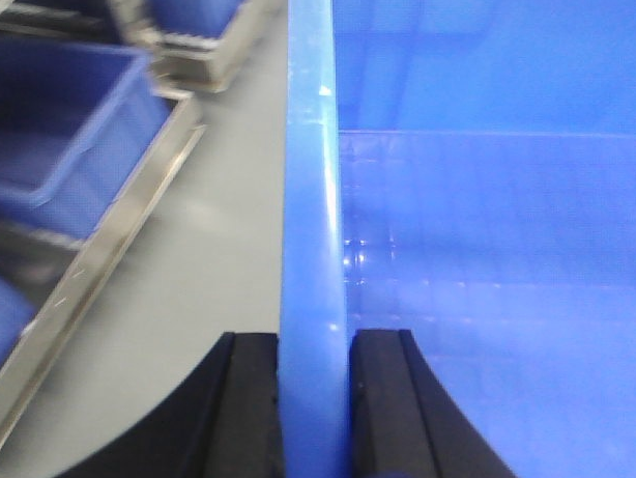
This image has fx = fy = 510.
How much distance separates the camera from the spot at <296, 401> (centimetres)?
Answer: 9.5cm, roughly.
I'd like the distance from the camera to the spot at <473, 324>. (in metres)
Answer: I'd estimate 0.304m.
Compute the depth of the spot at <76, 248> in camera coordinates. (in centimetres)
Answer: It's 102.5cm away.
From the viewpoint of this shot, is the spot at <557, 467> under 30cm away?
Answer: Yes.
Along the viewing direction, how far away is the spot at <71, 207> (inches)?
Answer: Somewhere near 37.9in.
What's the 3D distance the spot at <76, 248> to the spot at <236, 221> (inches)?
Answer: My estimate is 12.8in.
